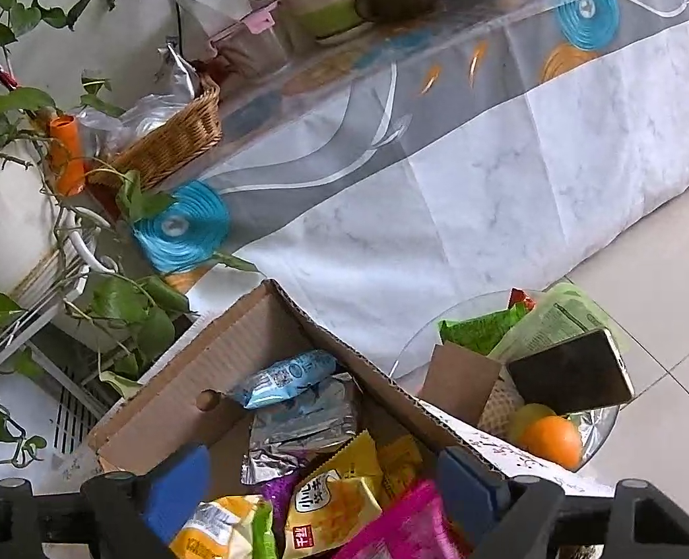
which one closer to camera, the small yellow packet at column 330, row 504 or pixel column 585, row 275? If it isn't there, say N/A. the small yellow packet at column 330, row 504
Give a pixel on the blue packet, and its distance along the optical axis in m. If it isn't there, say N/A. column 290, row 378, 0.323 meters
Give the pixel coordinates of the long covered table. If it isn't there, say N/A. column 470, row 166
